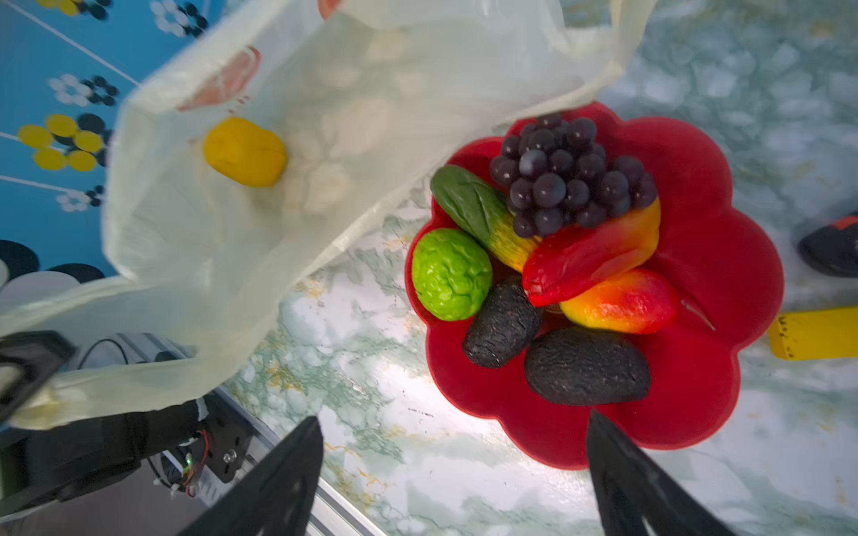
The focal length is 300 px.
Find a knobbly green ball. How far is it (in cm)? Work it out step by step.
Pixel: (452, 274)
Edge pixels: (412, 275), (492, 275)
Size in pixels = 492 - 412 = 80 px
Real size ≈ 6.2 cm
Distance from the camera = focal length · real size / size in pixels = 300 · 6.2 / 80 = 23.2 cm
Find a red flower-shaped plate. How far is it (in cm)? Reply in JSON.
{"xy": [724, 194], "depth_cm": 19.5}
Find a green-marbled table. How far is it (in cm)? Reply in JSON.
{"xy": [362, 371], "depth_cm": 32.7}
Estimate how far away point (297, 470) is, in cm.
7.9
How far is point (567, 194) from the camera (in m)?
0.182
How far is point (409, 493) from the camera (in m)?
0.299
